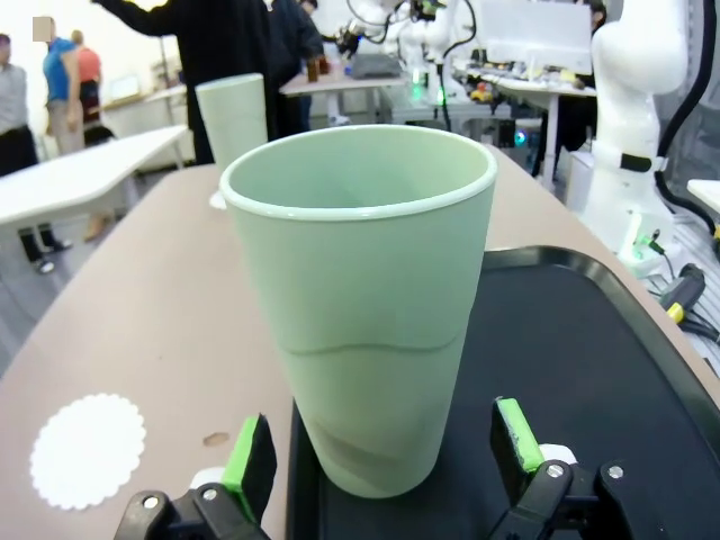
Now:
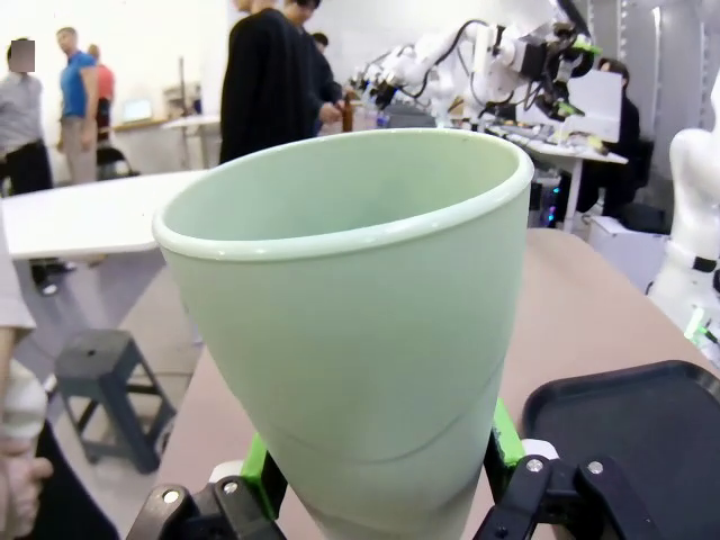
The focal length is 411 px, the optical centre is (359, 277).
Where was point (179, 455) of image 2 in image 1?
[39, 334]
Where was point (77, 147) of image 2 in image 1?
[64, 129]
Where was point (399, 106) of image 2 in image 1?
[366, 53]
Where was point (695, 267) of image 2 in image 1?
[624, 166]
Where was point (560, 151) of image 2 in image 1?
[533, 86]
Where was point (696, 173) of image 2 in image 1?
[613, 65]
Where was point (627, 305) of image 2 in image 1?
[516, 199]
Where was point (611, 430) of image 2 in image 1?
hidden
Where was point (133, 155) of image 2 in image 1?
[122, 131]
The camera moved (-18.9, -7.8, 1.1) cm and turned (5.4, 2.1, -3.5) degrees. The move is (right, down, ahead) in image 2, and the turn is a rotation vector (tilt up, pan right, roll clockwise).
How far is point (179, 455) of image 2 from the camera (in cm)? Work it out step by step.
Same point in image 1: (39, 334)
Lens distortion: too large to triangulate
Estimated depth ≈ 29.1 cm
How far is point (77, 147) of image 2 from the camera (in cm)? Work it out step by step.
Same point in image 1: (64, 129)
Lens distortion: too large to triangulate
Estimated depth ≈ 225.6 cm
